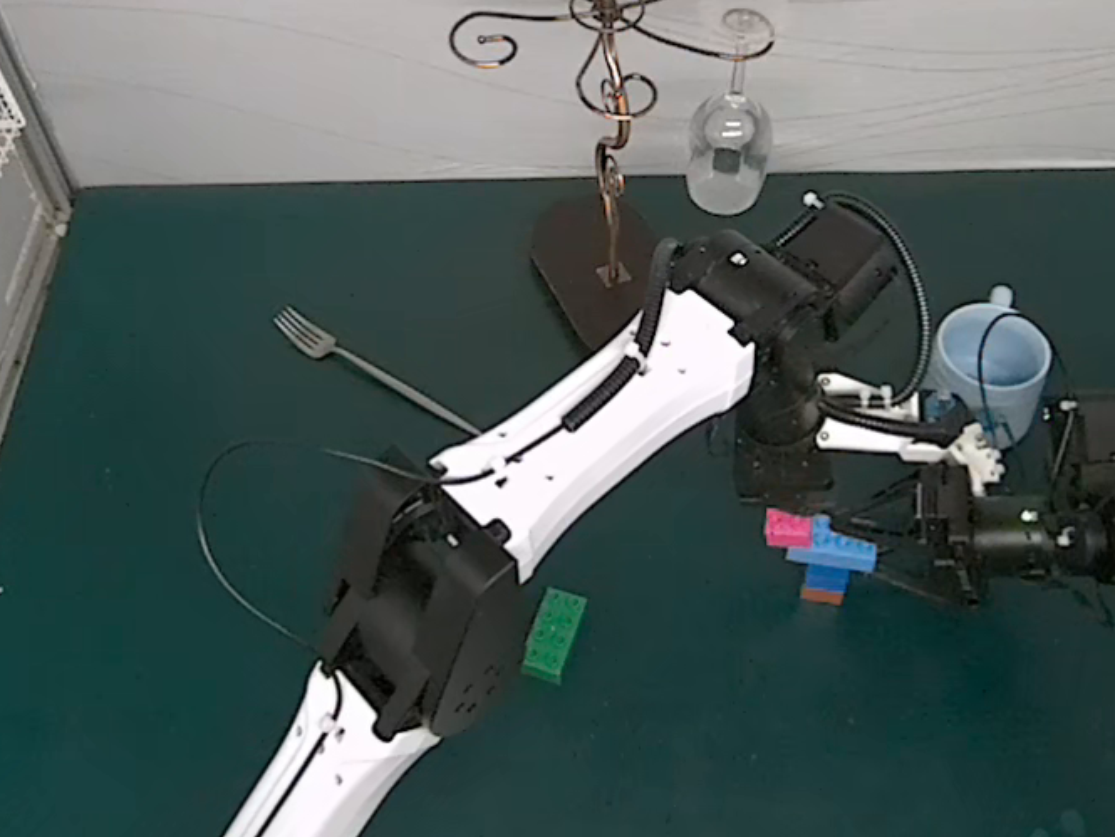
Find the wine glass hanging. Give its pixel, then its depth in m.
(731, 148), 0.996 m
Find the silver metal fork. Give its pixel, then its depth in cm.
(305, 334), 113.3 cm
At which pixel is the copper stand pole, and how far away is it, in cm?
(607, 14), 91.6 cm
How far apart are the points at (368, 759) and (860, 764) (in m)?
0.414
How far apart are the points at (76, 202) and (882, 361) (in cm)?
86.2
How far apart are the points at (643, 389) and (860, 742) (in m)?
0.424
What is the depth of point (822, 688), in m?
0.948
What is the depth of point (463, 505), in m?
0.581
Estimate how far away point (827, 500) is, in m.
0.816
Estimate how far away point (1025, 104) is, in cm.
118.9
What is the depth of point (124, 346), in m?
1.118
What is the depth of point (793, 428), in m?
0.792
